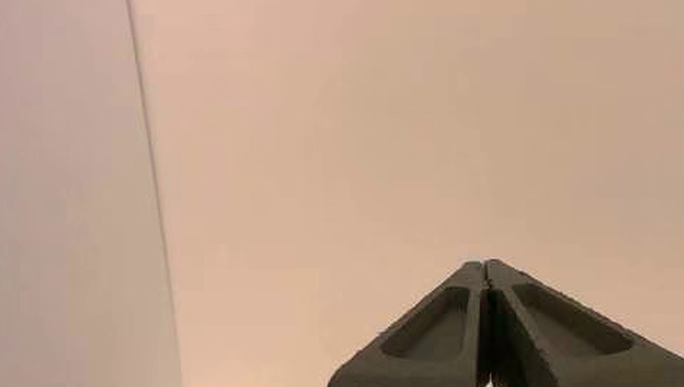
true distance the spot at (378, 56) to the spot at (427, 274) (centimeters): 20
the spot at (311, 69) depth value (centimeters): 53
the spot at (622, 58) range from camera (centimeters): 48
the spot at (607, 193) camera range (centimeters): 52
the spot at (427, 274) distance from viewpoint (centimeters): 58
depth to the spot at (217, 22) (centimeters): 53
